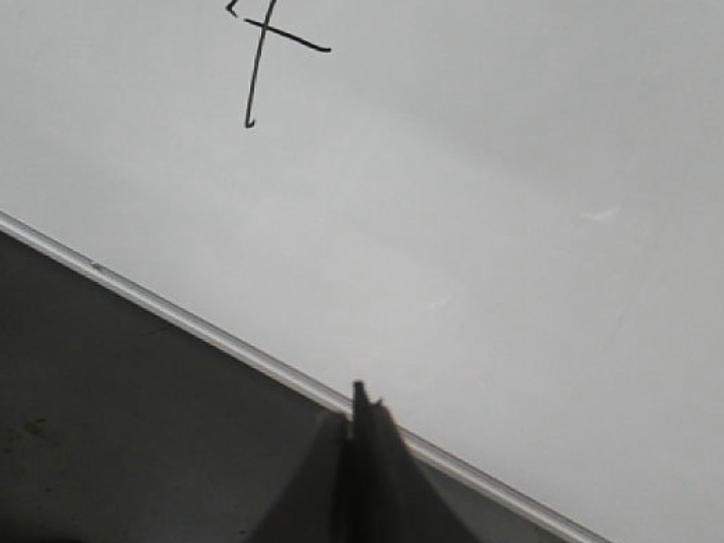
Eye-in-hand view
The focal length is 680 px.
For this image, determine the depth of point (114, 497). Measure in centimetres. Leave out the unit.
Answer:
105.1
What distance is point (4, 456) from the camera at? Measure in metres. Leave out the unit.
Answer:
1.070
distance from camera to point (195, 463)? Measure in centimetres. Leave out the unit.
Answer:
108.0
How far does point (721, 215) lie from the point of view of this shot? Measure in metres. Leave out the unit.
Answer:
0.342
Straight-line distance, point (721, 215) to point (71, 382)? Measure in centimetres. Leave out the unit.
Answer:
104.4
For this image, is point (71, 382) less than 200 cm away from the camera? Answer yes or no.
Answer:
yes
